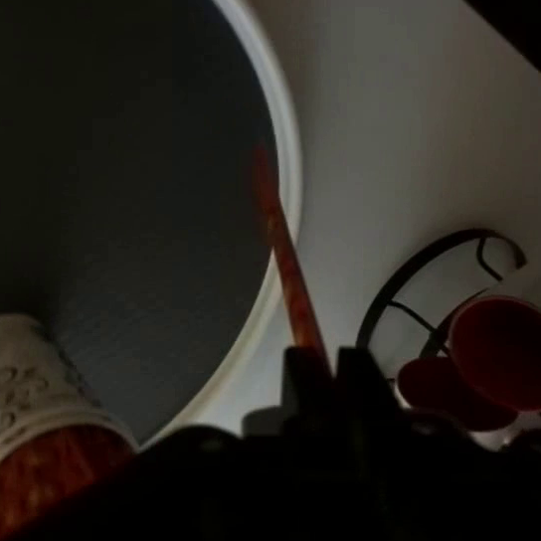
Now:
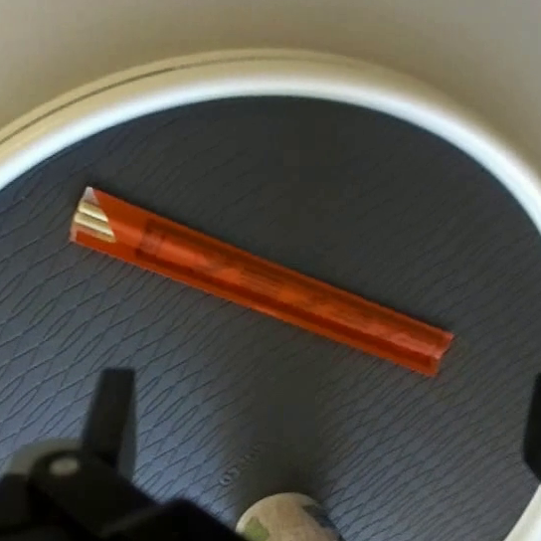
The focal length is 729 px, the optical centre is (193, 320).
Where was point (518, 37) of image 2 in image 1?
out of view
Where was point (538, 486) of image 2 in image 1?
[241, 331]
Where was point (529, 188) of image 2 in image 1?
[250, 41]
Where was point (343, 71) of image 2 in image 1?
out of view
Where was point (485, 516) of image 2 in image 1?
[196, 356]
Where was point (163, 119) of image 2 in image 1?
out of view
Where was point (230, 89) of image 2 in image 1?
out of view
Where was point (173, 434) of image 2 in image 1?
out of view
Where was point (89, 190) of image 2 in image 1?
out of view
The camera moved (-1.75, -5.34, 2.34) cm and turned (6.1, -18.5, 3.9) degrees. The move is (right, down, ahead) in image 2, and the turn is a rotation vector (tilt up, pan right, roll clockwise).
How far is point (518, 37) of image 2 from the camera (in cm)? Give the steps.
Match in image 1: out of view, so can't triangulate
Depth ≈ 36.4 cm
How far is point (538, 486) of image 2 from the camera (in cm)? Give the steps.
Match in image 1: (241, 331)
Lens distortion: small
Corrected for the turn = (241, 331) rotated by (-6.1, 18.5, -3.9) degrees = (496, 402)
Parallax in y = 402 − 486 = -84 px
Pixels from centre = 402 − 320 = 82 px
Depth = (focal length × move down − pixels from centre × move ahead) / parallax = (729 × (-5.34) − 82 × 2.34) / (-84) = (-3892.86 − 191.88) / (-84) = -4084.74 / (-84) = 48.6 cm
